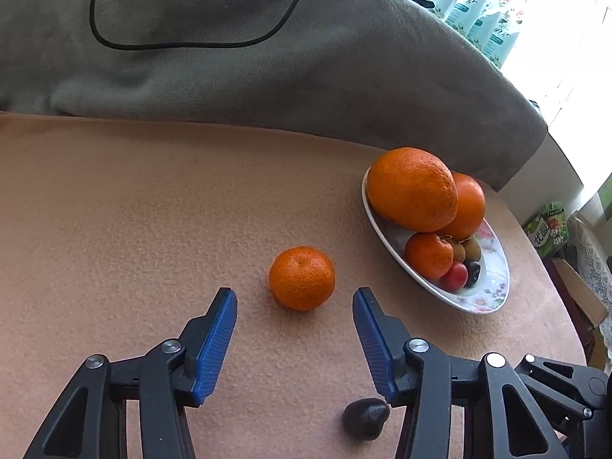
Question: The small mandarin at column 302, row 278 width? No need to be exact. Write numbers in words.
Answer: four centimetres

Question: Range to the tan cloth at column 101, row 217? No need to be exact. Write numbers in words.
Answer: fifteen centimetres

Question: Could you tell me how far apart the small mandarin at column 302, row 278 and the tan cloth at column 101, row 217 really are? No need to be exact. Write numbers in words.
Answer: thirteen centimetres

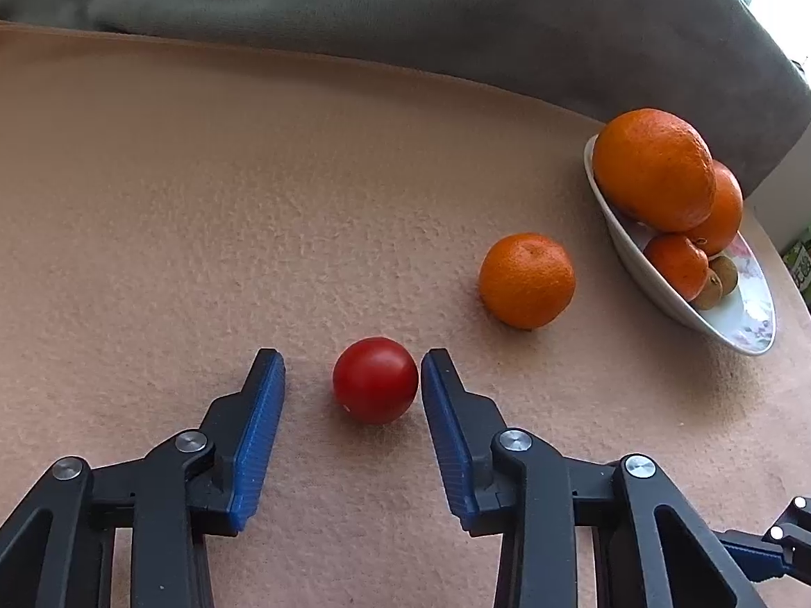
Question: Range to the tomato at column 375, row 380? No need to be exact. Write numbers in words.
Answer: eleven centimetres

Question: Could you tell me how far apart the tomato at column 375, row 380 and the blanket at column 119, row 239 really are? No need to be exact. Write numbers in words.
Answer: ten centimetres

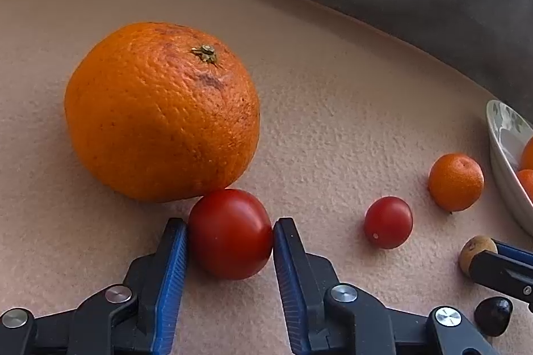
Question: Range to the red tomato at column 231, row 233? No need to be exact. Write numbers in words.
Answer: eleven centimetres

